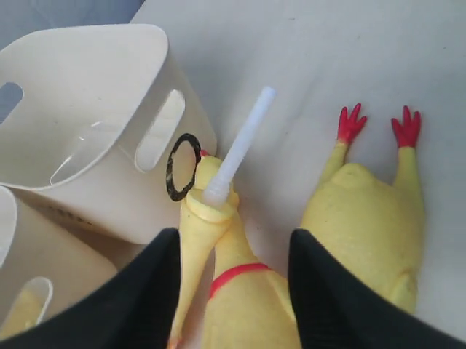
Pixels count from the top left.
**How much left-right adjustment before the fingers are lined up with the rubber chicken at (366, 219)?
(A) 8.6 cm to the right
(B) 8.6 cm to the left**
(A) 8.6 cm to the right

**How far in front of the tool tip does the rubber chicken at (366, 219) sit along the approach axis, ignoring sideways offset?
(A) 5.5 cm
(B) 2.8 cm
(C) 10.4 cm
(D) 20.0 cm**
(C) 10.4 cm

